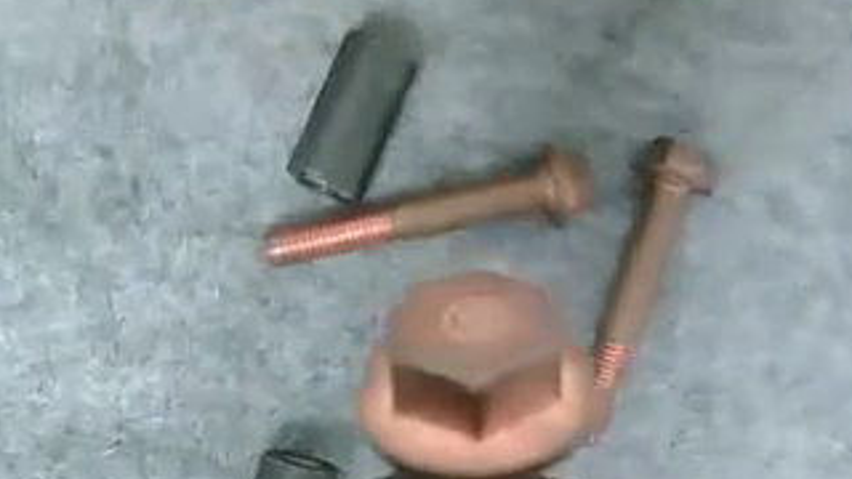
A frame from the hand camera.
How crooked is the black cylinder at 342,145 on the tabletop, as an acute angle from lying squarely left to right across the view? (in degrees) 66 deg.
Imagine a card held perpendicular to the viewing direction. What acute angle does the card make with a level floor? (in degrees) 9 deg.
